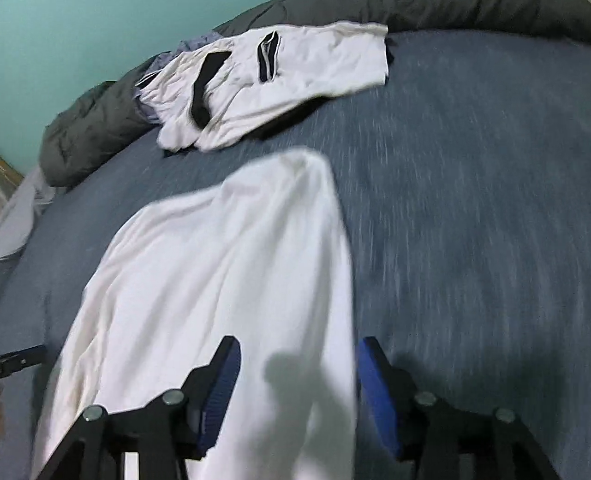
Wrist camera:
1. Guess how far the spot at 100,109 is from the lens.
59.2 cm.
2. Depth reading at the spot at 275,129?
36.4 cm.
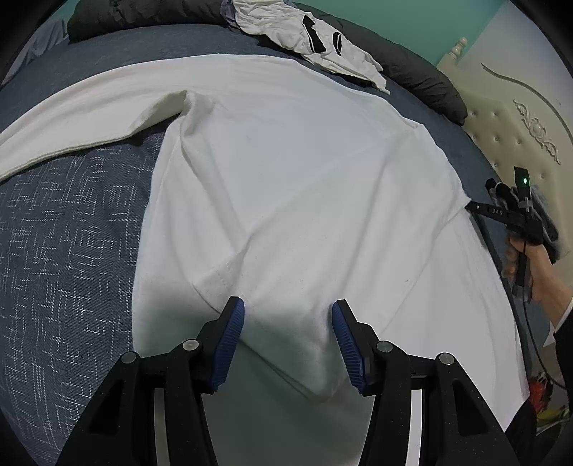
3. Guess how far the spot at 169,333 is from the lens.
8.6 cm.
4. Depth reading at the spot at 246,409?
8.2 cm.
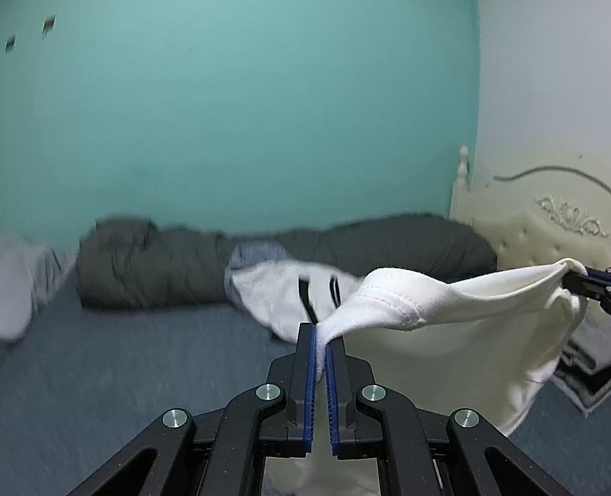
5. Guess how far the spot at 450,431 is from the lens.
6.0 cm.
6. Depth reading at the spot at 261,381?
67.0 cm.
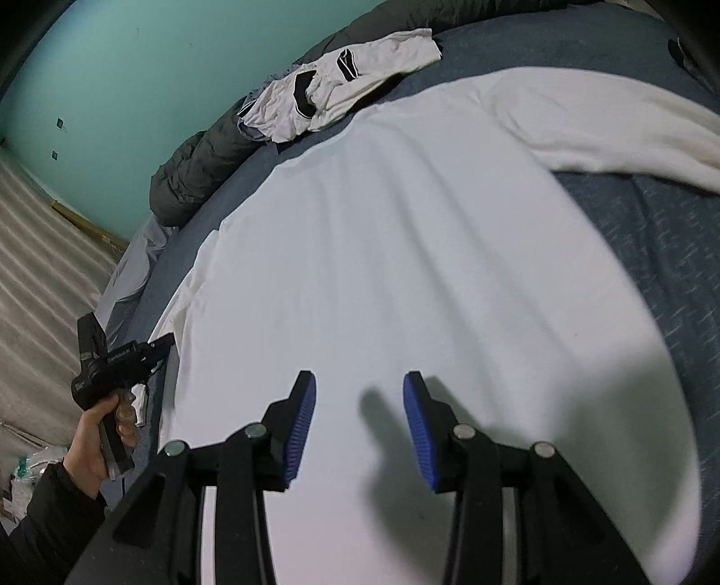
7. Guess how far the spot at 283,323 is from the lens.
20.7 cm.
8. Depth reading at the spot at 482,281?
12.9 cm.
